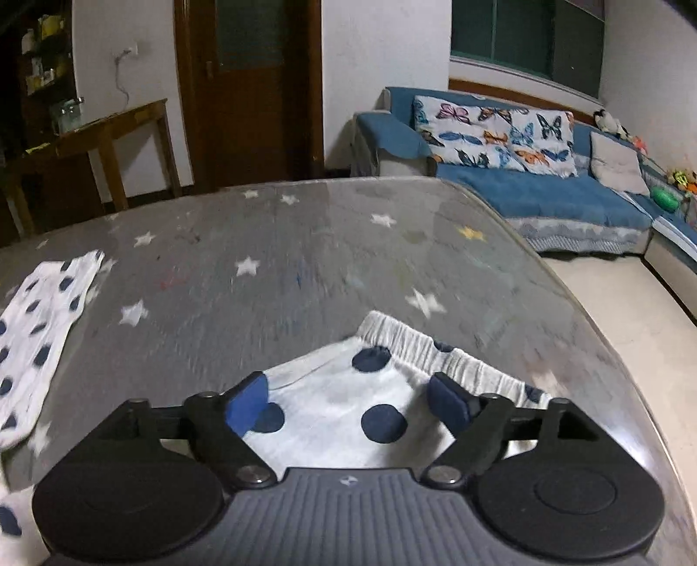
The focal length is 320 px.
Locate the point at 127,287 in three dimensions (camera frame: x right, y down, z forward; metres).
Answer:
(-0.183, -0.012, 0.224)

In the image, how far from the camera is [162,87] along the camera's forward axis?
1.392m

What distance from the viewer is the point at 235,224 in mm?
295

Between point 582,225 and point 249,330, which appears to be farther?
point 582,225

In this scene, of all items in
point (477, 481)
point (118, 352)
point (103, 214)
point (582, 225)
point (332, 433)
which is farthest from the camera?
point (103, 214)

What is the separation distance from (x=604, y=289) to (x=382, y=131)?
132.7 cm

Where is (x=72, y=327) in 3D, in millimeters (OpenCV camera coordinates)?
(-219, 21, 188)

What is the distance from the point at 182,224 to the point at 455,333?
0.285 metres

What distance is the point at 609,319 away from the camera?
1.102m

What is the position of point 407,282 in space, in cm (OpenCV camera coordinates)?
(4.2, -1.4, 22.6)

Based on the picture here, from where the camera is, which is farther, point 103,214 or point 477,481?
point 103,214

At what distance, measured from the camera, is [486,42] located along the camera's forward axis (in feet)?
6.071

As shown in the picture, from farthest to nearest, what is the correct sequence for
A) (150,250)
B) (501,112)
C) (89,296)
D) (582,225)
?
(501,112), (582,225), (150,250), (89,296)

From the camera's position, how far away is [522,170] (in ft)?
4.909

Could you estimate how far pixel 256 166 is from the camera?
2032mm

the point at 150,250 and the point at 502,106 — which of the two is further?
the point at 502,106

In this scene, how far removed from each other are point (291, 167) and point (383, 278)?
6.899 ft

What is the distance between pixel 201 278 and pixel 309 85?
180.6cm

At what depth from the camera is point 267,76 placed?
1.655 meters

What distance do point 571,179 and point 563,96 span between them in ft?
3.625

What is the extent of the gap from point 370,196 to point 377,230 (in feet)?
0.250

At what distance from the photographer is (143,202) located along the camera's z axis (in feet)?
6.065

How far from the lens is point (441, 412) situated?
0.117 metres
